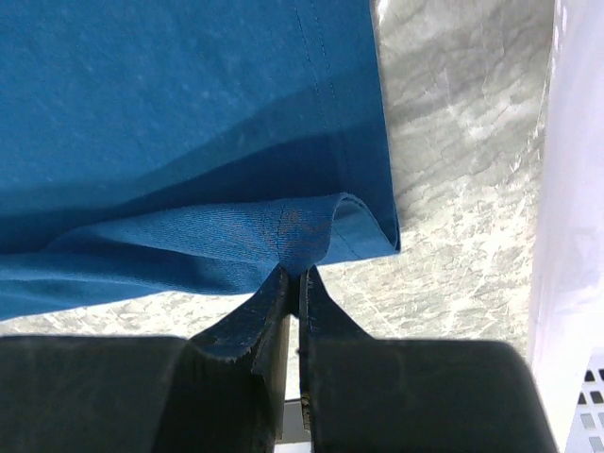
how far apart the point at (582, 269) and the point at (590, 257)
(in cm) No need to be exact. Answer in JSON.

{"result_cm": 1}

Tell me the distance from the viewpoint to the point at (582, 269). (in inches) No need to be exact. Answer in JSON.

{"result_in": 8}

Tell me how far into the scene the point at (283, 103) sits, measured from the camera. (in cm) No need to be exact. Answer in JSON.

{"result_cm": 16}

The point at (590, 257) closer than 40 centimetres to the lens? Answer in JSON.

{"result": true}

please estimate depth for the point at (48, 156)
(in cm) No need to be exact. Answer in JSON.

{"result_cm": 18}

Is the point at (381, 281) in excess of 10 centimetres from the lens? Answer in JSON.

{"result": true}

